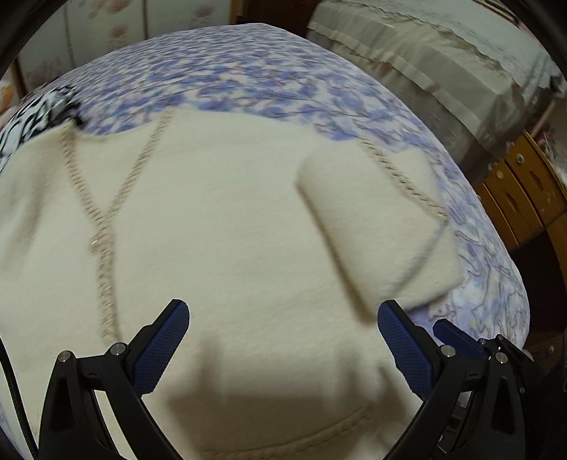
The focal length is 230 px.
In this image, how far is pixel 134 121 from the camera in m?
0.271

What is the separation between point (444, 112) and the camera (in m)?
0.666

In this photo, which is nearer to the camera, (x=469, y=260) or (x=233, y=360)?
(x=233, y=360)

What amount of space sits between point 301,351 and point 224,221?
0.133 metres

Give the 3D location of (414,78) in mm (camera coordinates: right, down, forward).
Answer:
(587, -686, 709)

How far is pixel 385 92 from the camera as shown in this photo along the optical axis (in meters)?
0.434

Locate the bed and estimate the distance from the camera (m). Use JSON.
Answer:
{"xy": [267, 75], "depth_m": 0.399}

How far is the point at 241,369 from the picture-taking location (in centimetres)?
14.3

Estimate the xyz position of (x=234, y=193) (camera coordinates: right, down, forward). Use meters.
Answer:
(-0.049, -0.037, 0.221)

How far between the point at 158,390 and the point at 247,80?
0.497 m

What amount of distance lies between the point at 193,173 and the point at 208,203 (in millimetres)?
47

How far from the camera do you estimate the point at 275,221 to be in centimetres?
21.1

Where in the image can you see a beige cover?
(428, 53)

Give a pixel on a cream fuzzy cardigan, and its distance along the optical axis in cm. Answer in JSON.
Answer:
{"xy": [223, 246], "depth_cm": 19.2}

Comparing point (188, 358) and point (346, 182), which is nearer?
point (188, 358)

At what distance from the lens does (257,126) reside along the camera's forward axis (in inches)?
10.99

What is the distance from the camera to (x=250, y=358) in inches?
5.87

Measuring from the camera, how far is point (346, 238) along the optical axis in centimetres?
19.3

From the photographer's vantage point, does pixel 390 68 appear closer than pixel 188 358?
No

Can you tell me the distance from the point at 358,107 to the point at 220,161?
29.7 cm
